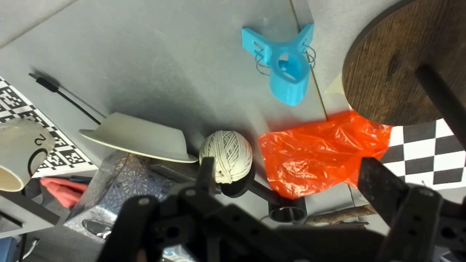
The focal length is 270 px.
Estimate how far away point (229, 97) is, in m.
0.37
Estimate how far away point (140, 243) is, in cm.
8.7
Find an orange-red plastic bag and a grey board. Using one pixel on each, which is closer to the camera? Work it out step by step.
Orange-red plastic bag: pixel (314, 152), depth: about 39.5 cm
Grey board: pixel (147, 56), depth: about 33.5 cm
Comparison: 33.5 < 39.5
Answer: grey board
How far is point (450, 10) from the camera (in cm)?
25.6
